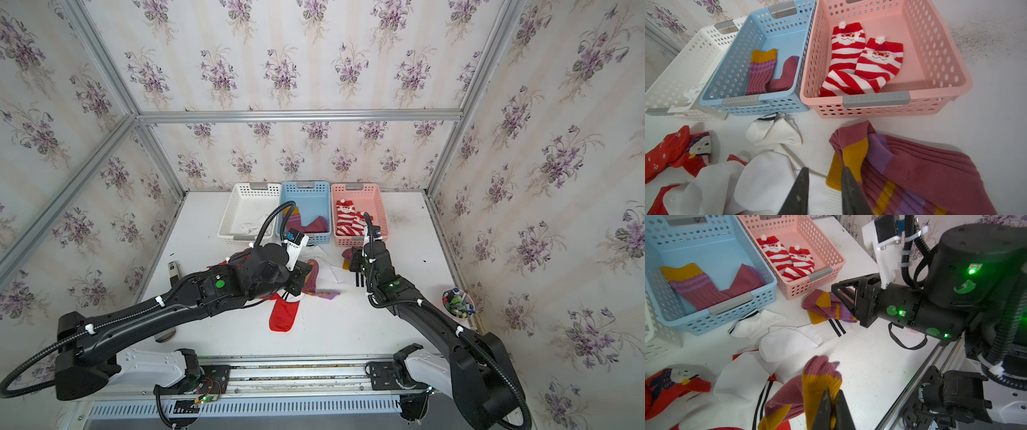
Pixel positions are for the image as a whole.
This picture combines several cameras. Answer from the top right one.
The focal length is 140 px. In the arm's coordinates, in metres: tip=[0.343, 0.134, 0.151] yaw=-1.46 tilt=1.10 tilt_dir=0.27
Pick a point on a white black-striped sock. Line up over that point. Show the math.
White black-striped sock: pixel (782, 132)
Spot straight below the gripper: (851, 189)
Error right in the image ~ -0.119 m
Error up in the image ~ 0.086 m
Image right, in the arm's axes = (cos(yaw), sin(yaw)) = (cos(-1.46), sin(-1.46)) = (0.111, -0.994)
Image up, in the arm's axes = (-sin(yaw), cos(yaw)) = (0.994, 0.111)
Move = error right * image right + error up * image up = -0.119 * (0.111, -0.994) + 0.086 * (0.994, 0.111) = (0.072, 0.128) m
Target = tip + move = (0.343, 0.134) + (0.072, 0.128) = (0.415, 0.262) m
Length of the move = sqrt(0.072**2 + 0.128**2) = 0.147 m
Already lined up (within 0.02 m)? 0.147 >= 0.02, so no
